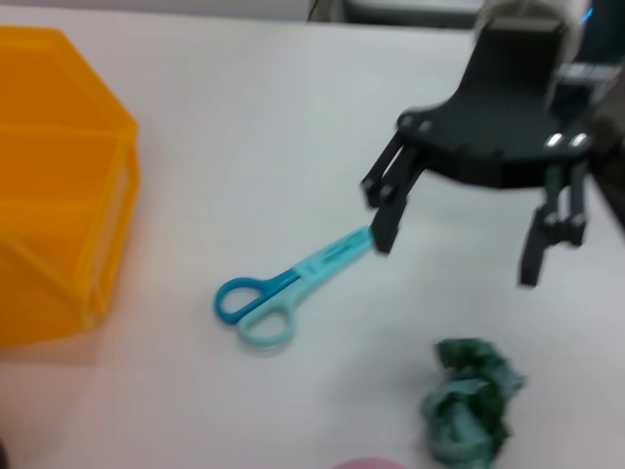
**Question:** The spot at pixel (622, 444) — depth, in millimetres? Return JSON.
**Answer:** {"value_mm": 304}

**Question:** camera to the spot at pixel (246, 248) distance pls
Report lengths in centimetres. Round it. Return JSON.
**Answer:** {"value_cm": 38}

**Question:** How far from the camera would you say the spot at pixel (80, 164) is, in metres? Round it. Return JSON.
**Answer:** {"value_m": 0.37}

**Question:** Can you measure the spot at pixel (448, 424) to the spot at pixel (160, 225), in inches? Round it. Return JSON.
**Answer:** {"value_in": 9}

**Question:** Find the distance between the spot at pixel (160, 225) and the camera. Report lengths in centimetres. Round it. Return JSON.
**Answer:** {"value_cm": 39}

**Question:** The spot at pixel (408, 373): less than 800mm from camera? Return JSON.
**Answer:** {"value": true}

